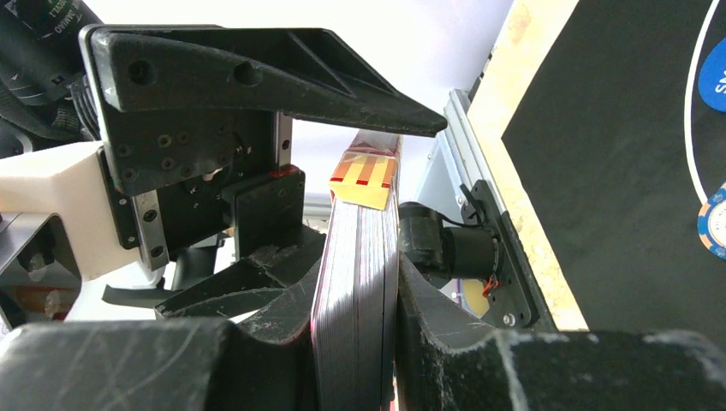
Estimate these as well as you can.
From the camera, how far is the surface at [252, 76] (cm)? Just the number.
13.3
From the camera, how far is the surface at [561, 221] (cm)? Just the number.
35.2
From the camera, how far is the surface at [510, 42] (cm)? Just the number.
45.5
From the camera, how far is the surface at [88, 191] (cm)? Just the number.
14.3
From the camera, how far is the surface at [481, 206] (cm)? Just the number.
47.9
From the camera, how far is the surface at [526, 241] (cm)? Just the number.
40.4
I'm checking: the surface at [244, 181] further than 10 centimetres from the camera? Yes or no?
Yes
